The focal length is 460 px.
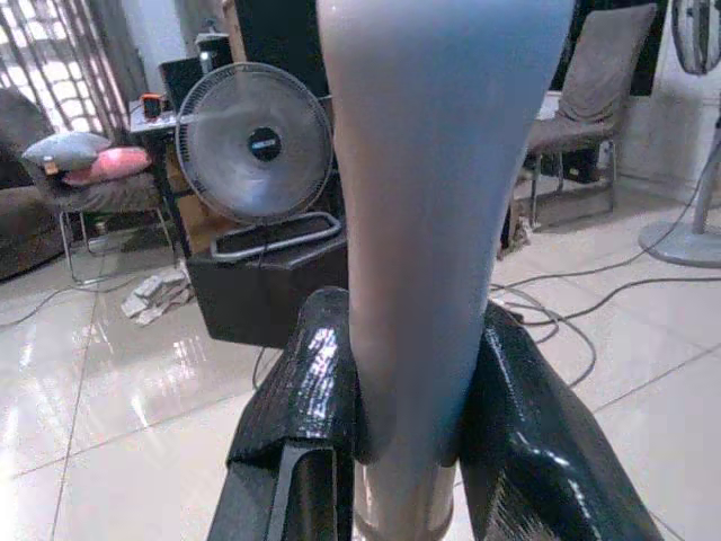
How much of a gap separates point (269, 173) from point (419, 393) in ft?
3.855

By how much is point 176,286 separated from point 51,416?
541 millimetres

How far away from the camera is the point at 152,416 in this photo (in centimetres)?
111.5

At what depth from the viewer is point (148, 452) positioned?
40.22 inches

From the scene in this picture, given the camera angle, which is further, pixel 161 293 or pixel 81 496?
pixel 161 293

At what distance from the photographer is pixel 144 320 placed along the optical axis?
149.9 centimetres

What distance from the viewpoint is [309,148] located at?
1.226m

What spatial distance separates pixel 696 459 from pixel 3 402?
1630mm

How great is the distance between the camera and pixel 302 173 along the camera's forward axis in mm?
1226

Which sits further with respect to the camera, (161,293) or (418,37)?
(161,293)

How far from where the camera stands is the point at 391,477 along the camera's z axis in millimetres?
76

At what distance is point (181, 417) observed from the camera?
1101mm

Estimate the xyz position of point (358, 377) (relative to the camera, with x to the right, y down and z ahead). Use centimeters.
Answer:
(-0.1, 1.5, 6.7)

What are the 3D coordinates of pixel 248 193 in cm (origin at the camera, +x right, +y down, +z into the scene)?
(-29.9, -19.9, 116.4)

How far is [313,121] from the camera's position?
1.229m

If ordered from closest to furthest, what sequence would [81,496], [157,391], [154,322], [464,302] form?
[464,302], [81,496], [157,391], [154,322]

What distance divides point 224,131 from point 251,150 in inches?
3.03

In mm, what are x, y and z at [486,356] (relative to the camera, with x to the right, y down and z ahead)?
(18, 13, 69)

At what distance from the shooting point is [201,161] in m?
1.101

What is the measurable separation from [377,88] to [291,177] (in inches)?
46.46

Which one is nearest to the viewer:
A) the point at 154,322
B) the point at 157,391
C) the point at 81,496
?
the point at 81,496

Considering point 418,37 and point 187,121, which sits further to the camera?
point 187,121

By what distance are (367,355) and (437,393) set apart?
0.011m
